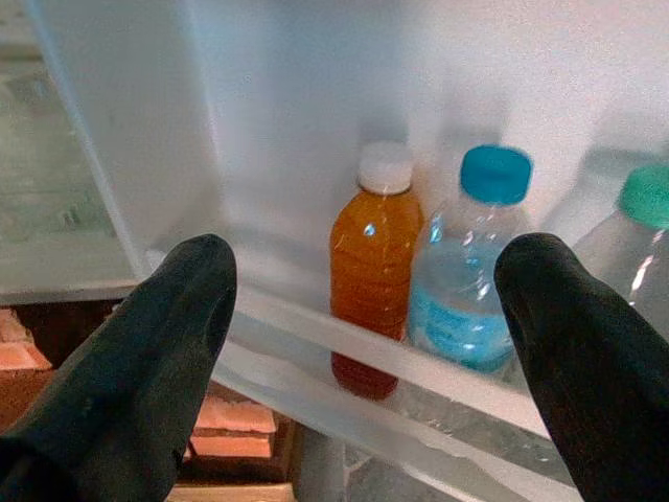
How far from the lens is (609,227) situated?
192 millimetres

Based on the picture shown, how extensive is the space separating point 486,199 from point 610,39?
0.245 feet

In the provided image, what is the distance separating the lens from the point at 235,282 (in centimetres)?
9.9

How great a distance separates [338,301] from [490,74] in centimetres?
14.3

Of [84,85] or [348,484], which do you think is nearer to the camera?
[84,85]

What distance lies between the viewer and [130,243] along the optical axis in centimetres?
26.4

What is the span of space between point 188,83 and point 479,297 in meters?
0.210

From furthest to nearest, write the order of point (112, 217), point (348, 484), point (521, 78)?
point (348, 484) → point (112, 217) → point (521, 78)

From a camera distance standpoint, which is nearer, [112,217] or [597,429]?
[597,429]

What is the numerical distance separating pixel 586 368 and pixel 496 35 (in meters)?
0.158

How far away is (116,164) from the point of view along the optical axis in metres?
0.240

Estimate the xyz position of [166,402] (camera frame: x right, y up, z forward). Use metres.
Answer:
(-0.026, -0.024, 0.065)

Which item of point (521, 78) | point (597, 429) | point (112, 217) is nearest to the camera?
point (597, 429)

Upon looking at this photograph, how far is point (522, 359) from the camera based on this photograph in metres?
0.090

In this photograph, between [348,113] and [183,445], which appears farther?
[348,113]

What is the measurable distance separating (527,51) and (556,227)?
0.084 m

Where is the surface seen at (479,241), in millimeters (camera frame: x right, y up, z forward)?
(63, 3, 184)

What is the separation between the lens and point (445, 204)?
0.199 m

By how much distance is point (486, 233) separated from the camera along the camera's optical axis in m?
0.182

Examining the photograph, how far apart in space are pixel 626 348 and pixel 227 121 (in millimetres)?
257

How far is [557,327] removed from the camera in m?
0.075

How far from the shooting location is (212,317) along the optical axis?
8.2 cm

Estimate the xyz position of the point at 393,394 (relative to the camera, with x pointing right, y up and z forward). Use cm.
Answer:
(3.6, -8.9, 25.8)
